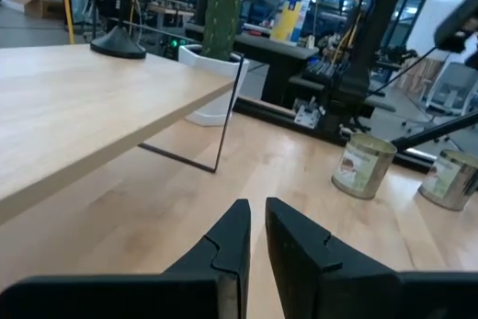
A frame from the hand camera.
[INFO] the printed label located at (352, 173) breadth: 50 mm.
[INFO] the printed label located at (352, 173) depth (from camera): 485 mm.
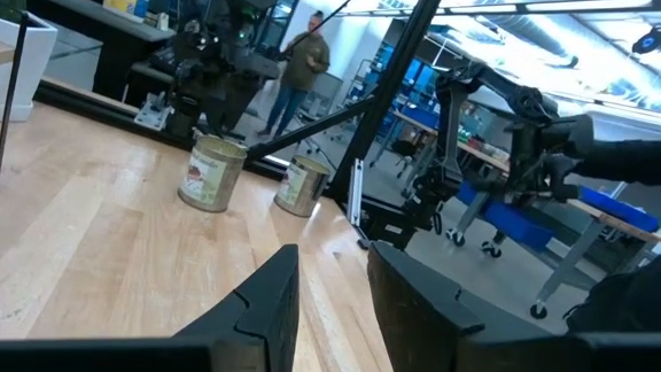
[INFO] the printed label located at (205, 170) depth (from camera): 512 mm.
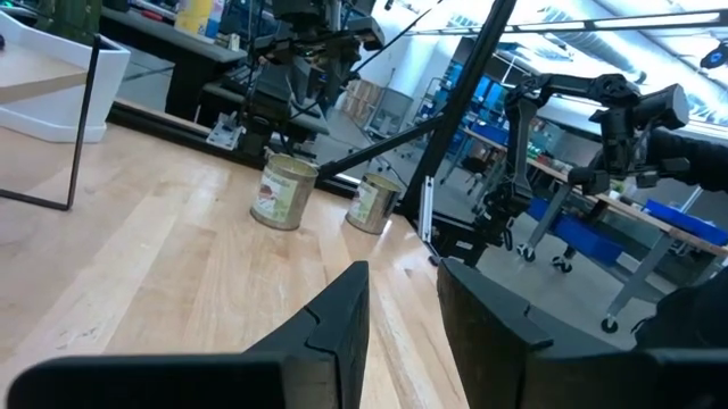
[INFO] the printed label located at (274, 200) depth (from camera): 516 mm.
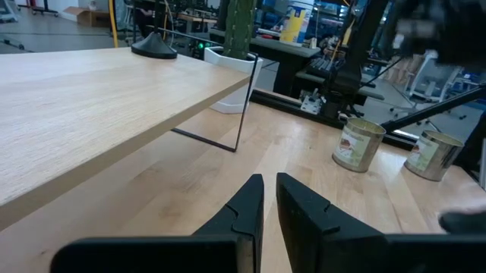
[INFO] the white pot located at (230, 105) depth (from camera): 619 mm.
